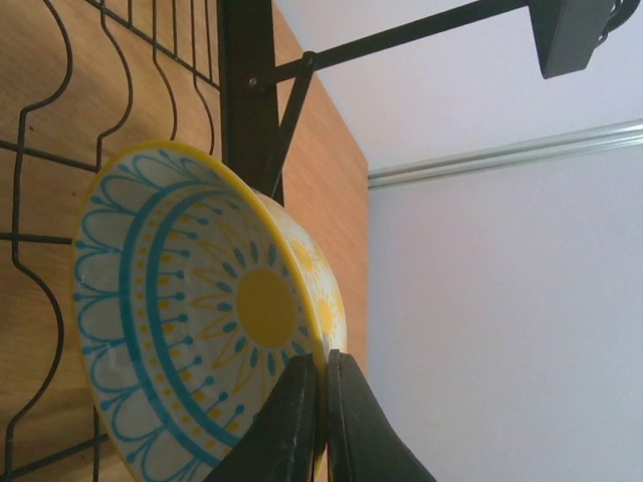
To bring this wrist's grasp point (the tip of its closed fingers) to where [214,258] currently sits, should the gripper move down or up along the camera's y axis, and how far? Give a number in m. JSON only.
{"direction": "up", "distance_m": 0.026}

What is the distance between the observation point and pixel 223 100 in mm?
291

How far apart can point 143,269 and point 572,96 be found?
24.63 inches

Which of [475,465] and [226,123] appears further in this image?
[475,465]

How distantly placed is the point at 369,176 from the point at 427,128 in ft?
0.523

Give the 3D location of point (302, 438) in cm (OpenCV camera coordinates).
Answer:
(-0.3, 3.3, 6.4)

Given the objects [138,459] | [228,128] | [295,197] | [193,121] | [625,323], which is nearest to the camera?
[138,459]

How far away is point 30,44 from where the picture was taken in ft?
0.556

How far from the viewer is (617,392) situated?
0.505m

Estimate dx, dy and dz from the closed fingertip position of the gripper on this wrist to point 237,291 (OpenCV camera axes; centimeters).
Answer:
(-3.3, -1.3, 6.2)

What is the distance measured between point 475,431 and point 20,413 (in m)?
0.561

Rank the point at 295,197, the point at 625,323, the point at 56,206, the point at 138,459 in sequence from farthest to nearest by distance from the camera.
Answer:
the point at 625,323 → the point at 295,197 → the point at 56,206 → the point at 138,459

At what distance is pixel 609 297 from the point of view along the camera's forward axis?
1.801ft

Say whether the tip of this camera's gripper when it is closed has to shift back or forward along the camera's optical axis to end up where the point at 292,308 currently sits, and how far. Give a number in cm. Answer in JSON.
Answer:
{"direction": "forward", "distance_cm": 5.0}

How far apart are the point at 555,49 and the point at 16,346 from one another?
25.6cm

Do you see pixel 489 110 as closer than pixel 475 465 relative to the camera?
No

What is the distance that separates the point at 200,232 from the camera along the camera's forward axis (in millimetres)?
151

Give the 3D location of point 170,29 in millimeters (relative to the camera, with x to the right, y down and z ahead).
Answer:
(-95, -134, 252)

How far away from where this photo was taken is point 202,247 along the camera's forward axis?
15.5 centimetres

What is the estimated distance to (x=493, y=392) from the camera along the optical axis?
22.10 inches

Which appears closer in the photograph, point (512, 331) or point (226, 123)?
point (226, 123)

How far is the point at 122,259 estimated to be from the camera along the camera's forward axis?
5.98 inches

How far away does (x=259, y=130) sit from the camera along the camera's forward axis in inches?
10.99

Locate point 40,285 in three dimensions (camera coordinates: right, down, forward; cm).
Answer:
(-11.6, 2.0, 16.3)

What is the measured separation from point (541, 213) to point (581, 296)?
143mm

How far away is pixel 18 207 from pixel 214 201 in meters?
0.088

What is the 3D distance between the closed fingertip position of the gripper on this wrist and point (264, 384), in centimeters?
6.2
